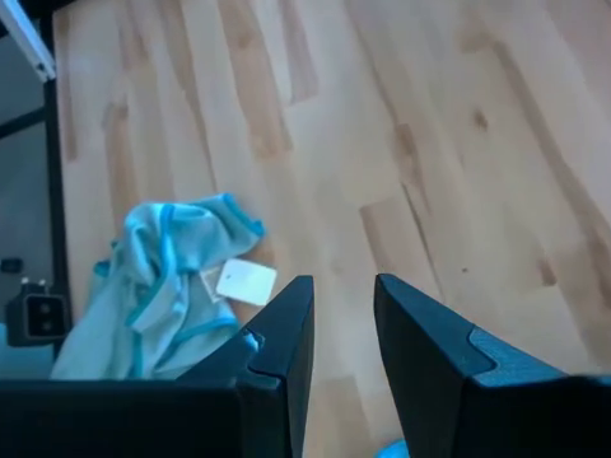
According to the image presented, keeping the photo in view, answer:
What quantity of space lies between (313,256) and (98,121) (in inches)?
12.48

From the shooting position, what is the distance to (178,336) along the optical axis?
377mm

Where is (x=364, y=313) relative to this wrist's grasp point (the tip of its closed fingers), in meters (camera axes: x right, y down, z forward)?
(0.037, 0.054, 0.243)

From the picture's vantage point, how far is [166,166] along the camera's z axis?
44.9cm

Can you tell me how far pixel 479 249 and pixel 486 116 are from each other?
12.1cm

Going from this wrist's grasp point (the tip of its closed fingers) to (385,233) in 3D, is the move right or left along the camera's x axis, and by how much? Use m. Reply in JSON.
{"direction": "right", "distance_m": 0.057}

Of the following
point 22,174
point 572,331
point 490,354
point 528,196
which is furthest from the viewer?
point 22,174

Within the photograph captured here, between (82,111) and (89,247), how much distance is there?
0.176 meters

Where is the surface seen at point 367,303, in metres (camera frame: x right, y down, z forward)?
(0.053, 0.063, 0.354)

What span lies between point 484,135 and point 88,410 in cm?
38.3

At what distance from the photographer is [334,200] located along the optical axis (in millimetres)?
385

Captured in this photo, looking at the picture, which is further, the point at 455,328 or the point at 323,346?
the point at 323,346

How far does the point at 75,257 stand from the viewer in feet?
1.485

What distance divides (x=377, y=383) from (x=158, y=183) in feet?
0.979

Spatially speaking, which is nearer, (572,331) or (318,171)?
(572,331)

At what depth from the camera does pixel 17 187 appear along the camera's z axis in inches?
67.31

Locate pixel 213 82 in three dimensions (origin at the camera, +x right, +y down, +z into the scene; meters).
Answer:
(-0.102, -0.163, 0.459)

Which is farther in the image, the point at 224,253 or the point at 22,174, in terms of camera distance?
the point at 22,174

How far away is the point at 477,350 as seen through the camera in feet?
0.216

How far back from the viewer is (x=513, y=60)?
0.368 metres

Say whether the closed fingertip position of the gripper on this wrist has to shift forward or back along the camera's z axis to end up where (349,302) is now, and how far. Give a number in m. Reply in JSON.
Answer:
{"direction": "forward", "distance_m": 0.249}

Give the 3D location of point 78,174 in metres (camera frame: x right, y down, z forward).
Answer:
(-0.262, -0.063, 0.481)

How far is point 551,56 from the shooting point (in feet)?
1.178

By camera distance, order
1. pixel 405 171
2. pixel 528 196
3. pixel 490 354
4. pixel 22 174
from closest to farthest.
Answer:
pixel 490 354, pixel 528 196, pixel 405 171, pixel 22 174

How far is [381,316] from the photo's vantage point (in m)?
0.098

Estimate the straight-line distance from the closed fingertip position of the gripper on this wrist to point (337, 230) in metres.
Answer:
0.269

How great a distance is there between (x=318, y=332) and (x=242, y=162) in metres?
0.186
